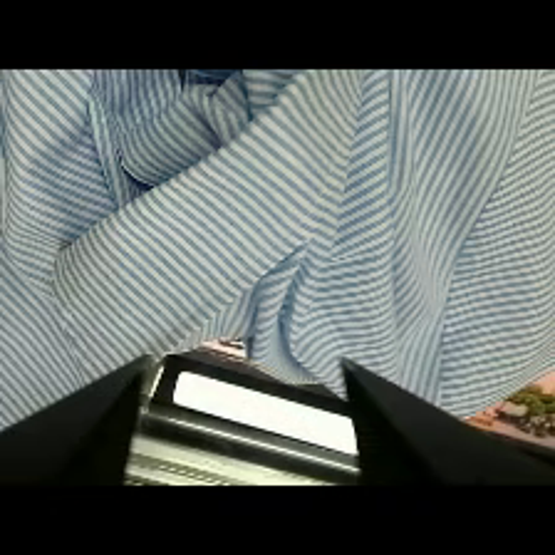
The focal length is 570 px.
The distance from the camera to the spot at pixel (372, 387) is 14 cm.
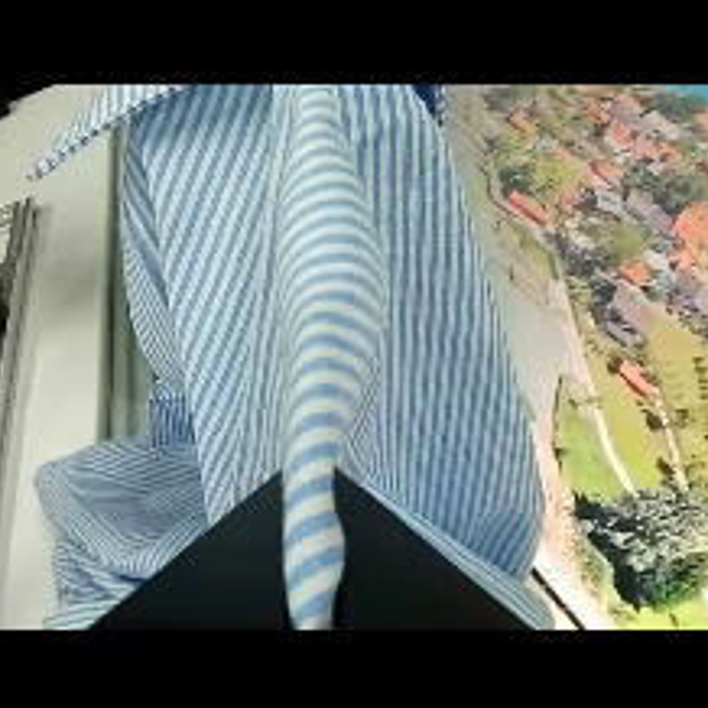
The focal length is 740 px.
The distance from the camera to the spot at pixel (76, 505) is 50 cm.
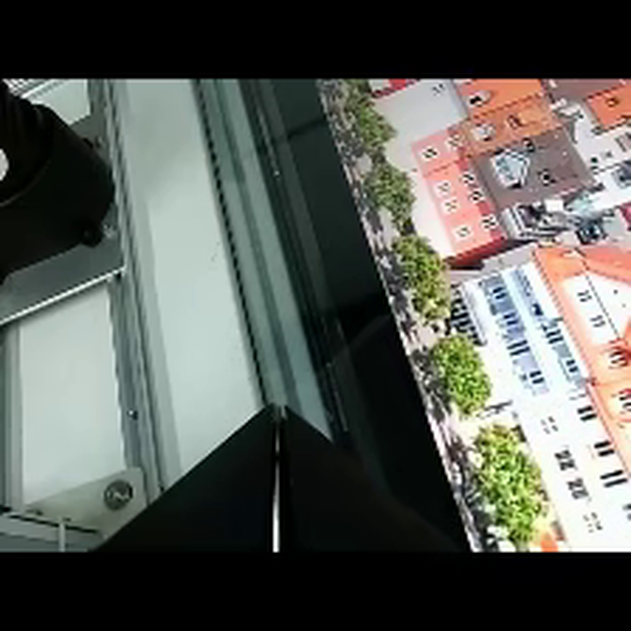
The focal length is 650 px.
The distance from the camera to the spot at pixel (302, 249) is 49 cm.
